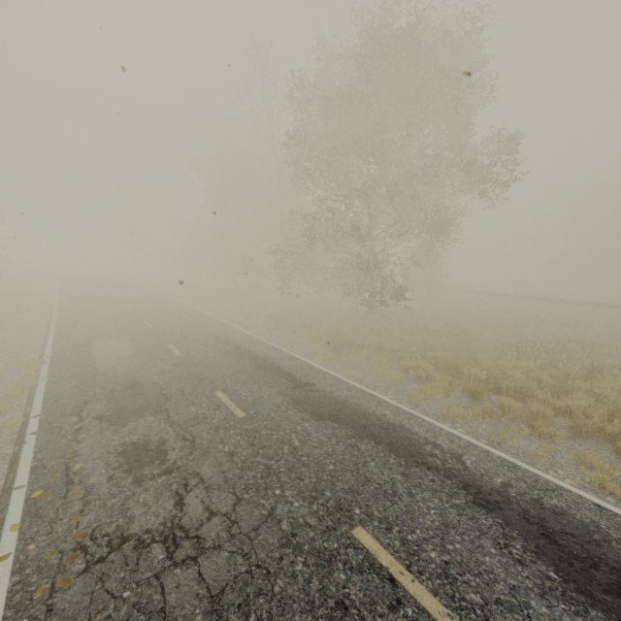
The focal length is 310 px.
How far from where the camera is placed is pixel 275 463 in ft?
17.5

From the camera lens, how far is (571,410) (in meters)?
8.08

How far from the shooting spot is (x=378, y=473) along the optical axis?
521cm

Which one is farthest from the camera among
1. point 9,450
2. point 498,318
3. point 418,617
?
point 498,318

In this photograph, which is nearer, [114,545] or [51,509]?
[114,545]

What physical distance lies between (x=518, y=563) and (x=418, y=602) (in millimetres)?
1446

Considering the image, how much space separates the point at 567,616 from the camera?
125 inches

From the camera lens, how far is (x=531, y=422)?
23.8 feet

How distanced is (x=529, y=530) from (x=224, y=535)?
4.09 metres

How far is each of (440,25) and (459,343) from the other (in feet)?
54.3

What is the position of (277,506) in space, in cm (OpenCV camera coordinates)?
(-48, 280, 443)

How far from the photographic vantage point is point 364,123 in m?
14.2

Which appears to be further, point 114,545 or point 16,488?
point 16,488

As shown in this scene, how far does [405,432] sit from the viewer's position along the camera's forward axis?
6562mm

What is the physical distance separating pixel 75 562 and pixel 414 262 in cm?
2050

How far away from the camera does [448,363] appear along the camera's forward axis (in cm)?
1102

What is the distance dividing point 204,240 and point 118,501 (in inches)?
1255

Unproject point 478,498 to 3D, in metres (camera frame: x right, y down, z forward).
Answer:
(2.58, 2.88, 4.77)

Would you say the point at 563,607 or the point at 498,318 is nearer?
the point at 563,607

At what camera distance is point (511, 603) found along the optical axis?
329 centimetres

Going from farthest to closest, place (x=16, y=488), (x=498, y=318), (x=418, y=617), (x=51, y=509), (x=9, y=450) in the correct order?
(x=498, y=318) → (x=9, y=450) → (x=16, y=488) → (x=51, y=509) → (x=418, y=617)
